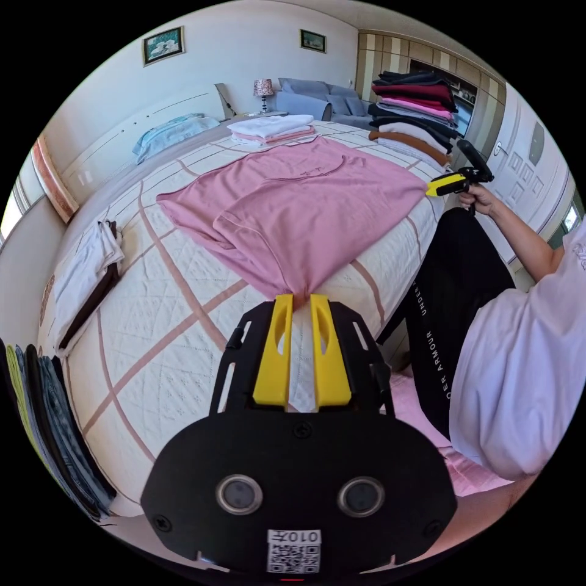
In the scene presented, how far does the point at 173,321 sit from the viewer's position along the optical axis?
0.175m

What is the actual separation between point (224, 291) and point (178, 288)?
0.070m

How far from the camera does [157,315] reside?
17.8 centimetres

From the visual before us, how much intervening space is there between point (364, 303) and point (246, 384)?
7.34 inches

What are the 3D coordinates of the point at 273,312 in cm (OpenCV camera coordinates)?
(-1.4, 0.9, 10.7)

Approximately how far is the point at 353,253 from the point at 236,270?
156 mm

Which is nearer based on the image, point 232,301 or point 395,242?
point 232,301

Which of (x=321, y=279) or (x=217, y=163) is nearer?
(x=321, y=279)

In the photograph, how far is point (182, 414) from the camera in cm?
13.4

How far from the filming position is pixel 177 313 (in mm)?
179

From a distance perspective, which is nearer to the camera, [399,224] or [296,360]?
[296,360]

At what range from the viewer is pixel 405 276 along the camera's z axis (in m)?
0.270

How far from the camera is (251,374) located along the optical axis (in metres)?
0.070

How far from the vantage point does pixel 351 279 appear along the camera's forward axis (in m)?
0.210

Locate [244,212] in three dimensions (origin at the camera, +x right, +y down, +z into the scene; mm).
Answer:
(-77, -131, 236)

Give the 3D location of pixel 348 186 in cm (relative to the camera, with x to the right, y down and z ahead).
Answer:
(10.8, -22.5, 29.2)

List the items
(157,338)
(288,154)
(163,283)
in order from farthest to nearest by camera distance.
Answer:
(288,154) > (163,283) > (157,338)

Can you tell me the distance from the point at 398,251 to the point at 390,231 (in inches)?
1.50

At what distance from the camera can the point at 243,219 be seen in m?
0.229

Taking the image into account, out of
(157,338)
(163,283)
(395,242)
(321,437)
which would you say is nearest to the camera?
(321,437)

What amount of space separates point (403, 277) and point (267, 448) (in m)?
0.310

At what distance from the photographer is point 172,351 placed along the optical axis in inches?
6.32

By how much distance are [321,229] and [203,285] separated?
178 mm
